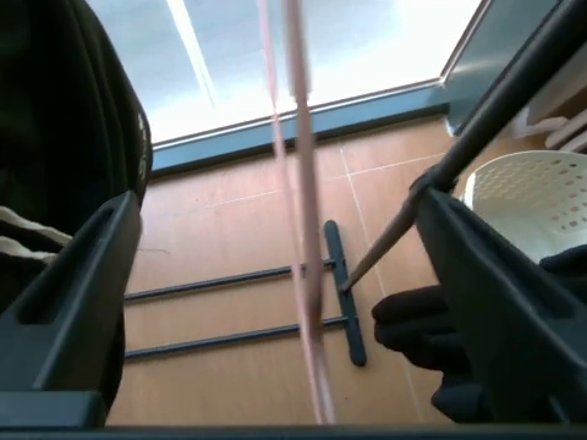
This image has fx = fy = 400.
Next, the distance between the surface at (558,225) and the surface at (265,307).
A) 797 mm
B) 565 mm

A

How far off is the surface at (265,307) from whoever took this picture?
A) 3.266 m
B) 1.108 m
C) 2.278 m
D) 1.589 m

B

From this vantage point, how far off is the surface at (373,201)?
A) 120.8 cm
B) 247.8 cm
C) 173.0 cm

A

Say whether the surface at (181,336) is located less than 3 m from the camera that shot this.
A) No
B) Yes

B

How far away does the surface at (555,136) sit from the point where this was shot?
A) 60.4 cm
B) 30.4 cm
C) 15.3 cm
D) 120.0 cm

D

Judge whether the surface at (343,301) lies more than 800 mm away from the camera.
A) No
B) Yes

B

